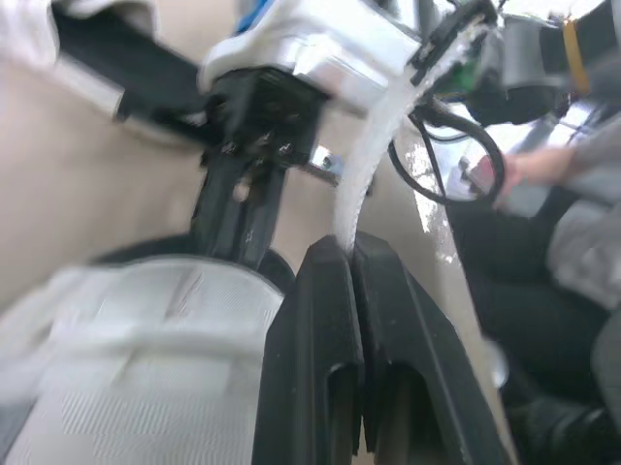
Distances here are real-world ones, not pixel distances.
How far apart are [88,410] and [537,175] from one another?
1.022m

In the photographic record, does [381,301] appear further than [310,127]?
No

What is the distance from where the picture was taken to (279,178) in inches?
6.92

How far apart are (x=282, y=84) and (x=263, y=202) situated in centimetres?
5.0

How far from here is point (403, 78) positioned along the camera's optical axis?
7.7 cm

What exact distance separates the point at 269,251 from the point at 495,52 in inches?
9.07

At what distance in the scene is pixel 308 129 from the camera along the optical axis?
0.521 ft

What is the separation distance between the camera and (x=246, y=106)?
0.152 meters

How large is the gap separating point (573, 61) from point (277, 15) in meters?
0.256

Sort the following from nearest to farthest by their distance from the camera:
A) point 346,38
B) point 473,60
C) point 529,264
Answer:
point 346,38
point 473,60
point 529,264

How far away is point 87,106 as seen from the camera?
27.3cm

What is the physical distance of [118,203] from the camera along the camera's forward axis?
0.218 m

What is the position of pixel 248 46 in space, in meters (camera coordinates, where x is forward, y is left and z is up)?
(0.149, 0.025, 0.071)

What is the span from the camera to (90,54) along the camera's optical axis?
0.827 ft

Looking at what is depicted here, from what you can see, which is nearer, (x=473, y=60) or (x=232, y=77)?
(x=232, y=77)

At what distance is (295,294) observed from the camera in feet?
0.224

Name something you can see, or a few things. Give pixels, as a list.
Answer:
- white strap (376, 160)

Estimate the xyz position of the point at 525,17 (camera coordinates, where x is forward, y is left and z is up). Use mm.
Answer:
(291, -162, 162)
